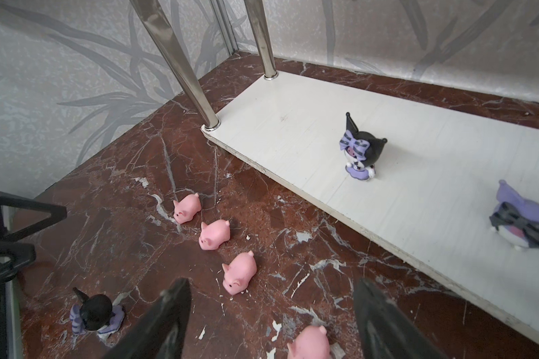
Q: Tell me: left or right, which way does the pale figurine near (533, 223) have to move in this photo to be in line with the gripper?
A: left
Q: right or left: gripper position relative to the dark figurine near (360, 149) in the photo?
A: left
Q: If the gripper moves 5.6 cm forward, will its fingertips overshoot the dark figurine near (360, 149)? (yes/no)
A: no
